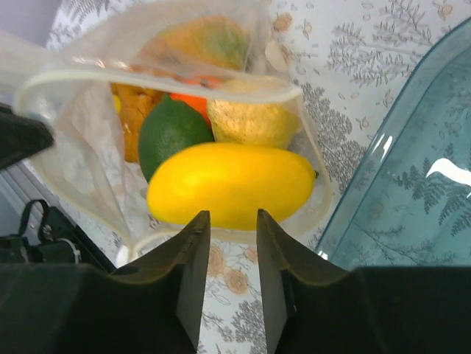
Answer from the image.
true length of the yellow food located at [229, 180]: 112 mm
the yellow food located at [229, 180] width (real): 58 mm
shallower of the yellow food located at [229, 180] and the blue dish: the yellow food
